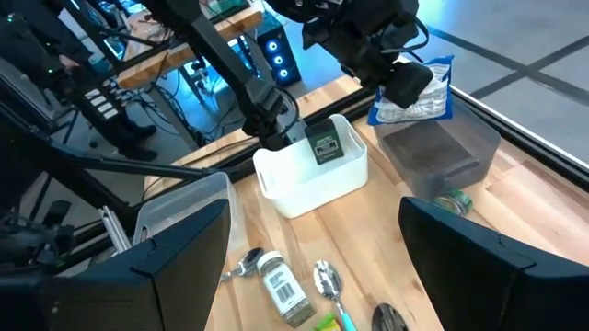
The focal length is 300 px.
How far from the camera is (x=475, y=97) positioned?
68.49 inches

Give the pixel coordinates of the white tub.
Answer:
(313,170)

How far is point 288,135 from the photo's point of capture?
0.658 m

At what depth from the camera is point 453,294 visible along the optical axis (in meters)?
0.078

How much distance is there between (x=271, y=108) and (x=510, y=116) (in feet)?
5.081

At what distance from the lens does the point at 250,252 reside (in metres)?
0.522

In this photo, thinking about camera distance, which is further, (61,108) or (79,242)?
(61,108)

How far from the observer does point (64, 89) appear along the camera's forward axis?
1.480 m

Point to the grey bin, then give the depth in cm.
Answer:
(440,154), 54.2 cm

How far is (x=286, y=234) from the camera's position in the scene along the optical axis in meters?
0.541

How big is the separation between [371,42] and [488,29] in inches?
89.84

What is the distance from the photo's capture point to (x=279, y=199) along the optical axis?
0.512 metres

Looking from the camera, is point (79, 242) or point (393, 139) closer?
point (393, 139)

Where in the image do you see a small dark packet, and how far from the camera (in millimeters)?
(324, 146), 590 millimeters

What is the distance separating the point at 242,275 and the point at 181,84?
92.00 inches

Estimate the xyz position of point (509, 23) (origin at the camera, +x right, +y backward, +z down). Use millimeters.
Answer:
(1530, -2094, -987)

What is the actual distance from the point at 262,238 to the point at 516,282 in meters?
0.518

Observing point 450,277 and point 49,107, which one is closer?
point 450,277

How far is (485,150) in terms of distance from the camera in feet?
1.460

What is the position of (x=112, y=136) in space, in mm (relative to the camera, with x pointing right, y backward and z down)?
(-1479, -2449, -220)
